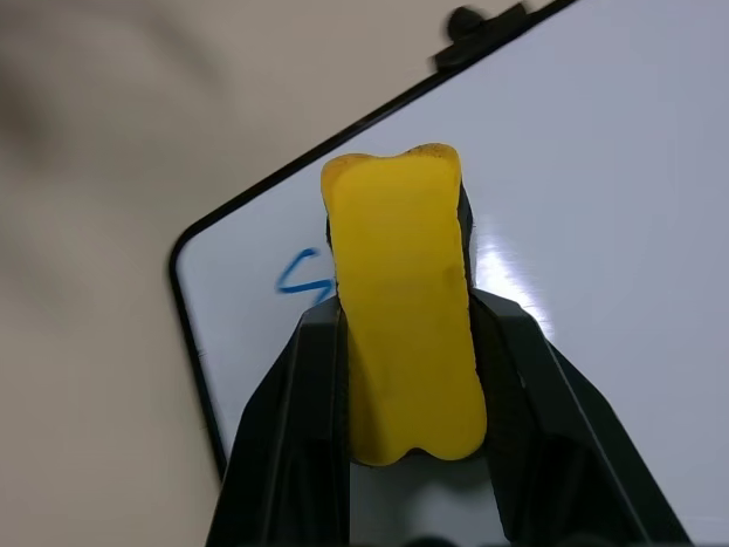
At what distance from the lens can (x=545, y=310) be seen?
10.6 centimetres

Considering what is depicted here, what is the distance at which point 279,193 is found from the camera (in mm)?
135

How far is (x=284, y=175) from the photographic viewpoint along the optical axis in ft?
0.457

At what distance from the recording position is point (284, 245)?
5.05 inches

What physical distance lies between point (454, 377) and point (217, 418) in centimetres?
6.8

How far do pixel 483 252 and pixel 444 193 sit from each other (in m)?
0.026

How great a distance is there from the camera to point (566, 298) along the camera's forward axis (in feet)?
0.346

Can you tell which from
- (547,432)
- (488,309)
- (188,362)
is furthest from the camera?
(188,362)

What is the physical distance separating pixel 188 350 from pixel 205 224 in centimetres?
3.8

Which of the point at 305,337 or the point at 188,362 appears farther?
the point at 188,362

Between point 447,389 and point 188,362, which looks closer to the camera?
point 447,389

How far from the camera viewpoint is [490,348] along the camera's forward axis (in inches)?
3.21

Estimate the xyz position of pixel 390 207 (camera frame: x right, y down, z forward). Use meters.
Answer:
(0.005, -0.013, 0.095)

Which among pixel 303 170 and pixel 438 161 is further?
pixel 303 170

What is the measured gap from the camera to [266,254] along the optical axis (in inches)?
5.08

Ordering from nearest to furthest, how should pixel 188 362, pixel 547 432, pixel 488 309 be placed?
pixel 547 432, pixel 488 309, pixel 188 362

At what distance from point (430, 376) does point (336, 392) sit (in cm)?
2.3

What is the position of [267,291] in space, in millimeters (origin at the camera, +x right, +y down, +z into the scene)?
(-27, 5, 128)

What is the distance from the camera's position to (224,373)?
0.122 meters

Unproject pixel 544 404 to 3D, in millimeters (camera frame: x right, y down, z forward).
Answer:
(25, 18, 65)

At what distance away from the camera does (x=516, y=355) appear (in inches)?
2.86

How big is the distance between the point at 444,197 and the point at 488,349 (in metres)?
0.032
